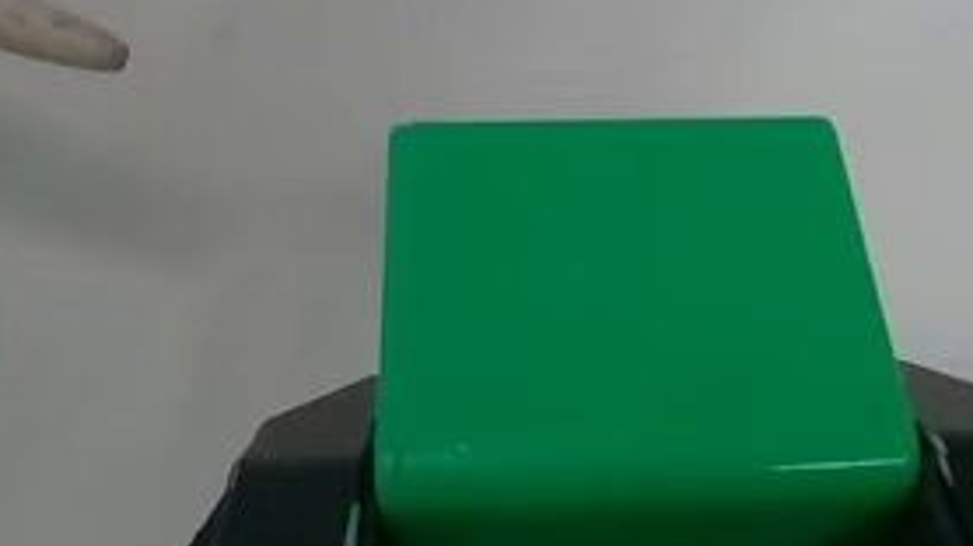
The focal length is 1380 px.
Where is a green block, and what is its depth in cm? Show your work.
Position in the image: (649, 432)
Opposite edges: (378, 418), (907, 411)
Apparent span = √((907 - 378)² + (418 - 411)²) = 529 px
True span ≈ 2.9 cm
Depth = focal length × true span / apparent span = 1380 × 2.9 / 529 = 7.6 cm
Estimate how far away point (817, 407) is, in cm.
7.4
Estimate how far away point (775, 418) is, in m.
0.074
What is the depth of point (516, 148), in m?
0.087
